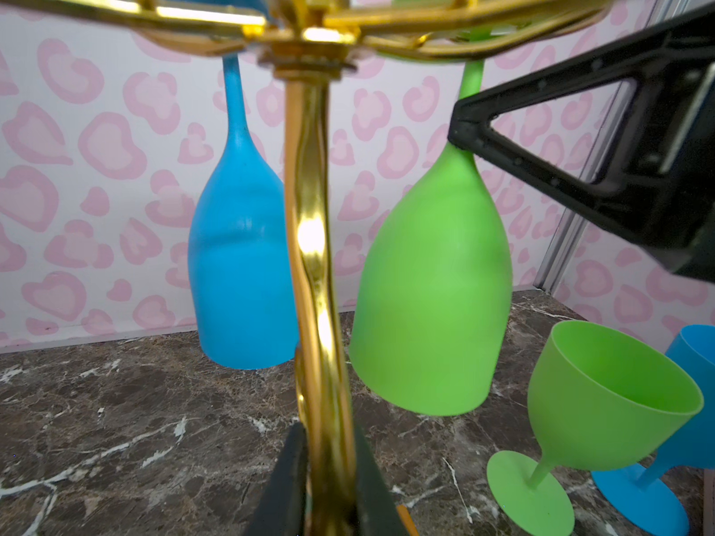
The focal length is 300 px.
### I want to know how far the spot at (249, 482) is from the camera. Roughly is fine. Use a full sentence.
Seen from the camera, the spot at (249, 482) lies at a depth of 28 cm.

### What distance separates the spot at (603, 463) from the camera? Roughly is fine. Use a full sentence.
In this image, the depth of the spot at (603, 463) is roughly 24 cm.

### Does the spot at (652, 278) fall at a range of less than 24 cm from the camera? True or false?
False

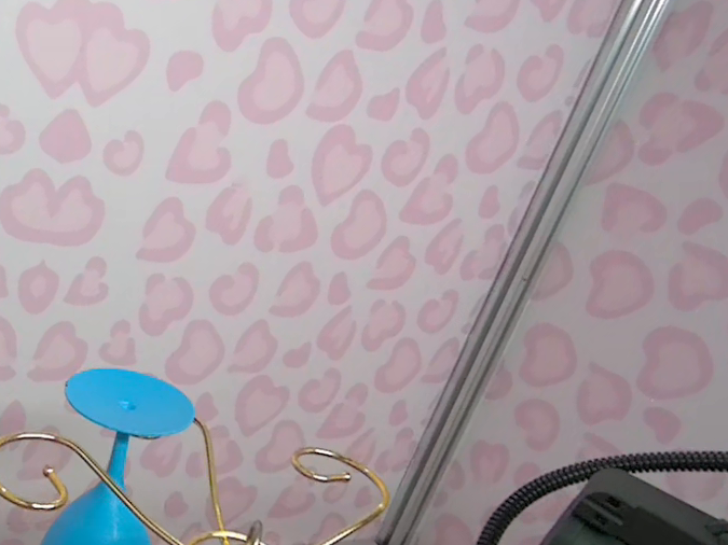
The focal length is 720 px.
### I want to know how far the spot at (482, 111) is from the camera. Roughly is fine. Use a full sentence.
Seen from the camera, the spot at (482, 111) lies at a depth of 91 cm.

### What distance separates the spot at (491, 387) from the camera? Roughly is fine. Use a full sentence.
In this image, the depth of the spot at (491, 387) is roughly 105 cm.

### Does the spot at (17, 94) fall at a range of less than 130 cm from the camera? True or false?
True

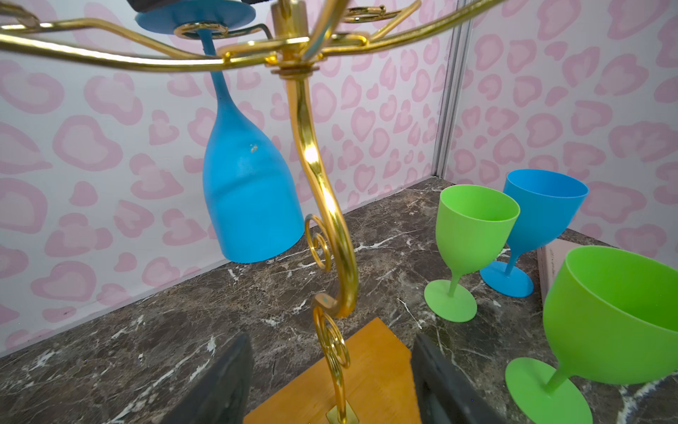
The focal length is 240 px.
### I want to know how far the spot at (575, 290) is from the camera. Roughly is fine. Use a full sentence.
Seen from the camera, the spot at (575, 290) lies at a depth of 18 cm.

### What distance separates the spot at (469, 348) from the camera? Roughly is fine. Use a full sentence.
In this image, the depth of the spot at (469, 348) is roughly 31 cm.

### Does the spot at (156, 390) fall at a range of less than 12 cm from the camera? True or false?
False

